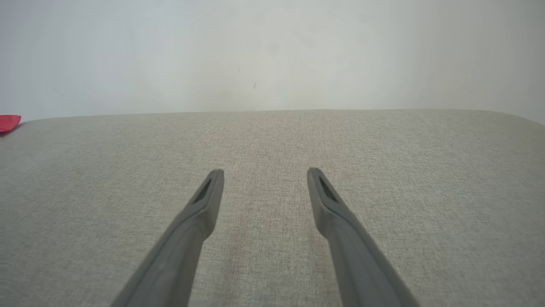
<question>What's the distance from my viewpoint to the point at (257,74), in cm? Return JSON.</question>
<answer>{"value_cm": 46.4}</answer>
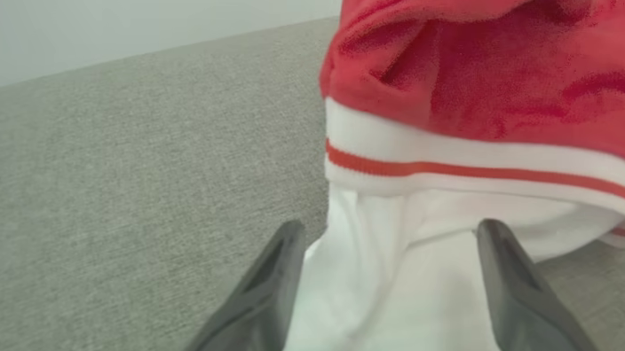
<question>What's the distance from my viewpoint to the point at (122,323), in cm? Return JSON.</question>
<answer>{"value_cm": 13.7}</answer>
